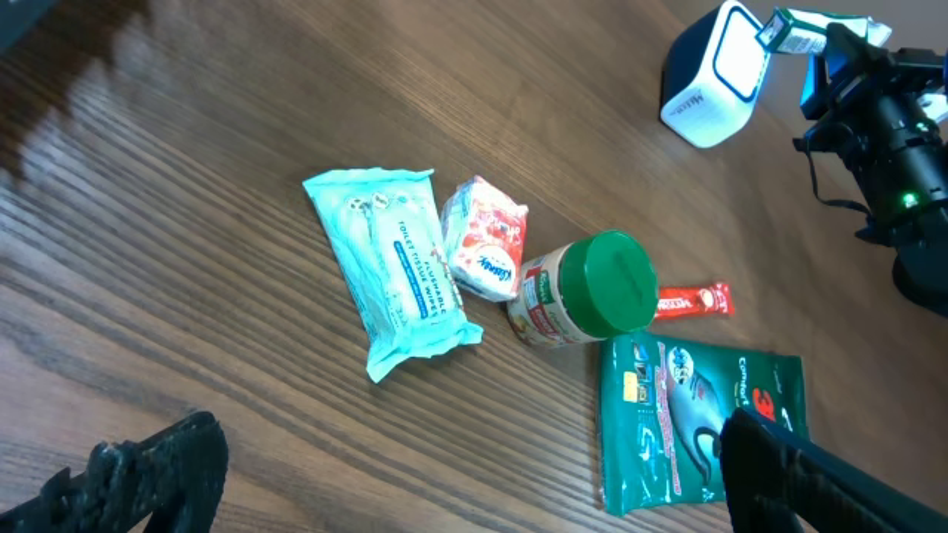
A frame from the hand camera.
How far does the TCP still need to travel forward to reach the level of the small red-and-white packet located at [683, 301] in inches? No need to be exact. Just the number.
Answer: 12
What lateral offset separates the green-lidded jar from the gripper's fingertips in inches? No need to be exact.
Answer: right by 3
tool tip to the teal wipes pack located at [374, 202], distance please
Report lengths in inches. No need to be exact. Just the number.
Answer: 8
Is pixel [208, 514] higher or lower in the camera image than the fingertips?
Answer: lower
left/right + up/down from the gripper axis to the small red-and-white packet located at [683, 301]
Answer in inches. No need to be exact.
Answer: right by 8; down by 6
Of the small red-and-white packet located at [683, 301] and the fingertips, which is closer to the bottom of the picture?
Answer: the fingertips
